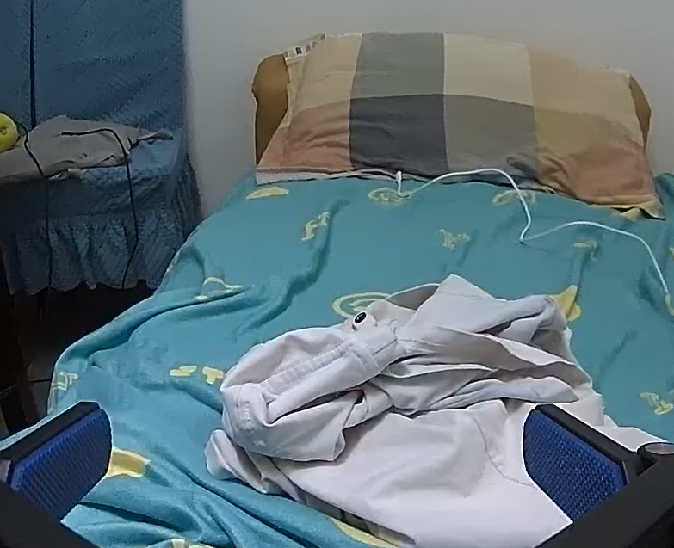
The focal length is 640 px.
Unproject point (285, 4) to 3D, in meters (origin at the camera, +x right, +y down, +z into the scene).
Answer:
(-0.113, -0.600, 1.349)

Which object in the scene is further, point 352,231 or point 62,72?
point 62,72

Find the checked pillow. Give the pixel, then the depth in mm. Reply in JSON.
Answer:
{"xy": [459, 112], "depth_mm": 1126}

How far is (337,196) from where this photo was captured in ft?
3.190

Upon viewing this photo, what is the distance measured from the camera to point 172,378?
0.512 meters

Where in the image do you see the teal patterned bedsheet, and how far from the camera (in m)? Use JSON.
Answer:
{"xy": [296, 249], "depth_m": 0.777}

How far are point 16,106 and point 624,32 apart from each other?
4.623 feet

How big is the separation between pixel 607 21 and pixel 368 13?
0.546 meters

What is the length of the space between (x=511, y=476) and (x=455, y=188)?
2.344ft

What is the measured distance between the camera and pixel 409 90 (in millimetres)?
1149

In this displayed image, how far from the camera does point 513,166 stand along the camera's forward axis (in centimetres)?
107.6

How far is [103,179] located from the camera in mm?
1067

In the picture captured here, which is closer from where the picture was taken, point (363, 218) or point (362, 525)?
point (362, 525)

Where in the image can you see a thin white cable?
(587, 224)

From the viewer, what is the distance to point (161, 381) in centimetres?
51.1

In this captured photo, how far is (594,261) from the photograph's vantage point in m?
0.796

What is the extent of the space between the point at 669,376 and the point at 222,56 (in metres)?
1.199

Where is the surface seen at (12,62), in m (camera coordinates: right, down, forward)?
(-0.750, -0.488, 1.301)

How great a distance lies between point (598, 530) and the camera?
0.243 feet

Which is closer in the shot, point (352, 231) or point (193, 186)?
point (352, 231)

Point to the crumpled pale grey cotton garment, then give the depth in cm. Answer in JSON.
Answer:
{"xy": [398, 415], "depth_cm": 39.3}
